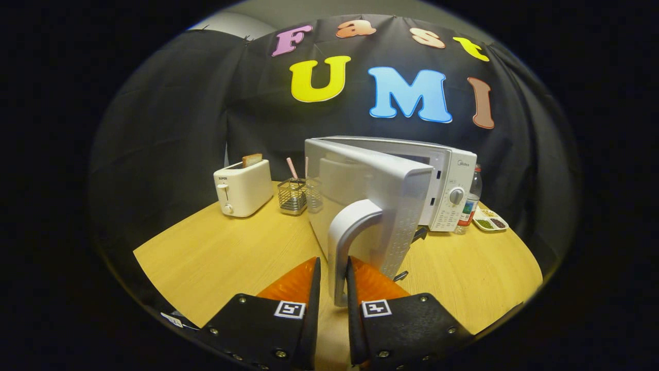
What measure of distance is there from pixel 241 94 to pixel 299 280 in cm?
106.0

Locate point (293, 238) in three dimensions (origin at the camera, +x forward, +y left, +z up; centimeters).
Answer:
(37.8, 9.6, -12.5)

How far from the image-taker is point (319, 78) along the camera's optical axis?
24.34 inches

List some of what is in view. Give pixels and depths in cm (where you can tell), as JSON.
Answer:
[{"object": "white toaster", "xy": [243, 186], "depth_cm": 44.0}, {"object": "round knob", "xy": [457, 196], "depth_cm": 31.2}, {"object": "microwave", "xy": [443, 175], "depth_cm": 32.1}, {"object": "wire caddy", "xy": [292, 197]}, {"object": "door handle", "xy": [345, 242], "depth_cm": 11.7}, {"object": "wooden table", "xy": [215, 257], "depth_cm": 27.8}]

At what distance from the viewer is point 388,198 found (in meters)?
0.114

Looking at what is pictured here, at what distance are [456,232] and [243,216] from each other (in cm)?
62.4

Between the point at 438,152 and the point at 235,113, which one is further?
the point at 235,113

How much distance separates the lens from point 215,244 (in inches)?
12.52

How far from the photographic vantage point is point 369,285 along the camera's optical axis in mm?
93

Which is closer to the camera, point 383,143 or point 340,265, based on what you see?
point 340,265

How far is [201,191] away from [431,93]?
1223 mm

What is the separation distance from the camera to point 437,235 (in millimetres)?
363

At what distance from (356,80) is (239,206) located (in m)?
0.728

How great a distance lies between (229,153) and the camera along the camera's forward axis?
864 mm

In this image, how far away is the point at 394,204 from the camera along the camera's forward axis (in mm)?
110

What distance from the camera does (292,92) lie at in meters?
0.670

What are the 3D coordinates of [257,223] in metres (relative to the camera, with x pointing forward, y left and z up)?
(0.426, 0.214, -0.101)

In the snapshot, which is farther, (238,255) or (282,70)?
(282,70)
